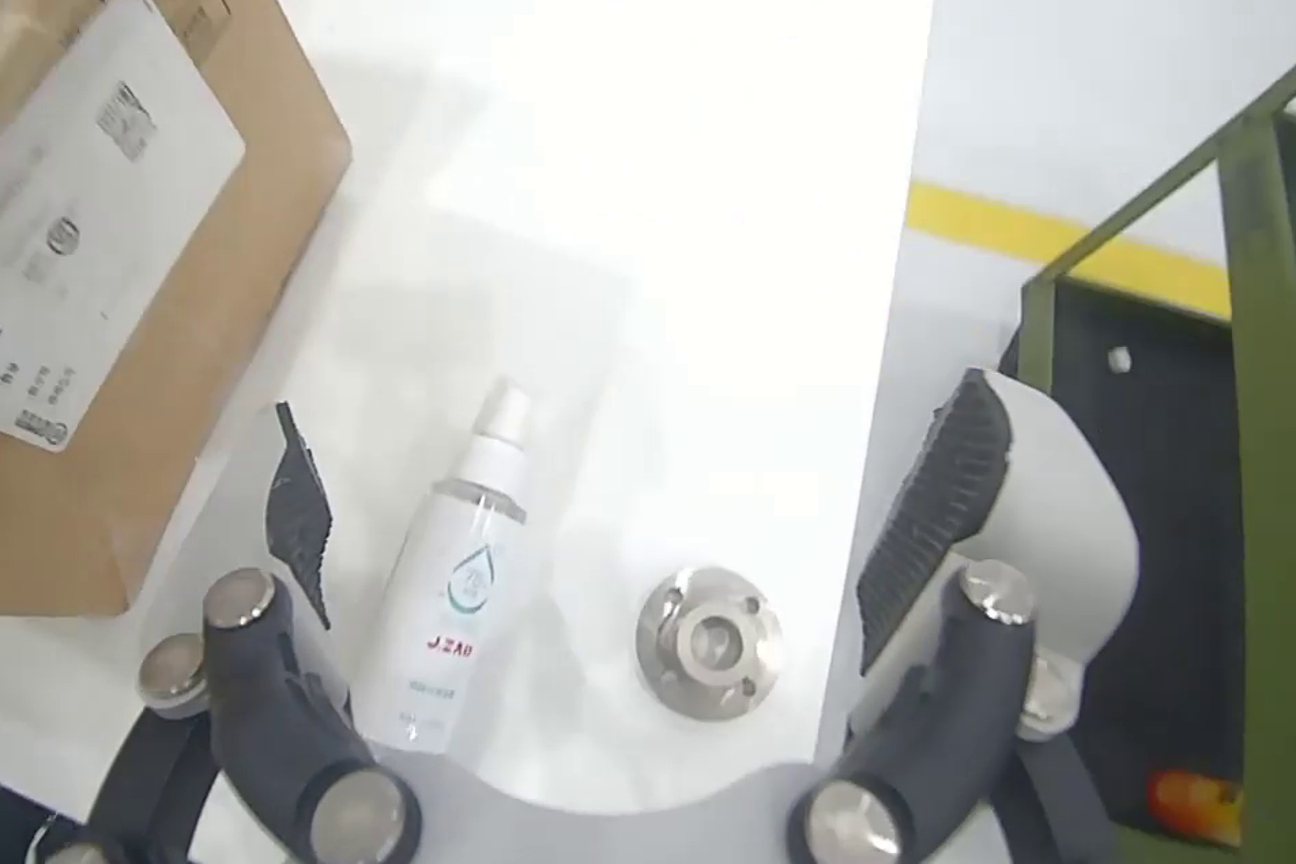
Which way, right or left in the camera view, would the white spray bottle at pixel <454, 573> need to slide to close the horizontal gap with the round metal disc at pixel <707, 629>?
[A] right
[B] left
A
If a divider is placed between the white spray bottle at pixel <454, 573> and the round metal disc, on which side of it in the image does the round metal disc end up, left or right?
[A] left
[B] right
B
